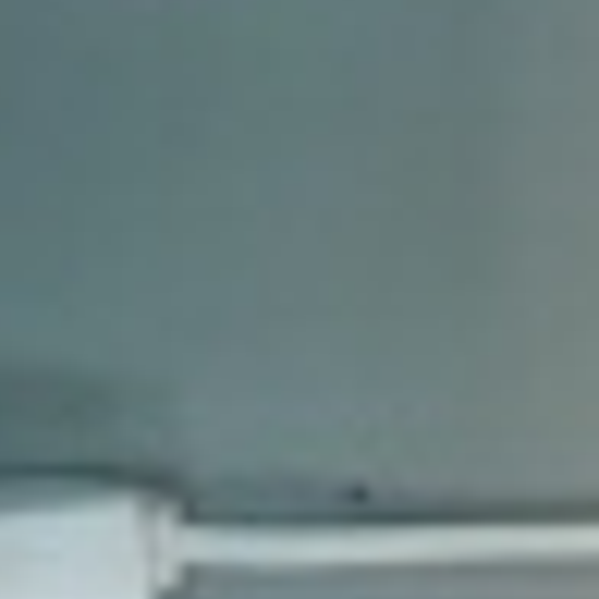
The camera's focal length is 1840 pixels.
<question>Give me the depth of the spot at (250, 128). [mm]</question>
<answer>The spot at (250, 128) sits about 327 millimeters away.</answer>
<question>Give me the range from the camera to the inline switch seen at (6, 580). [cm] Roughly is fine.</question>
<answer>I'd estimate 33 centimeters.</answer>
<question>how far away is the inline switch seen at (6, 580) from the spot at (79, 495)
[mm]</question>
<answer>About 20 millimeters apart.</answer>
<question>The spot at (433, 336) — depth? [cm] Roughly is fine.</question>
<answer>Estimated at 33 centimeters.</answer>
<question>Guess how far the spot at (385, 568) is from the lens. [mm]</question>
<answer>Maybe 350 millimeters.</answer>
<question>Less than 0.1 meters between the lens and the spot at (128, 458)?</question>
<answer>no</answer>
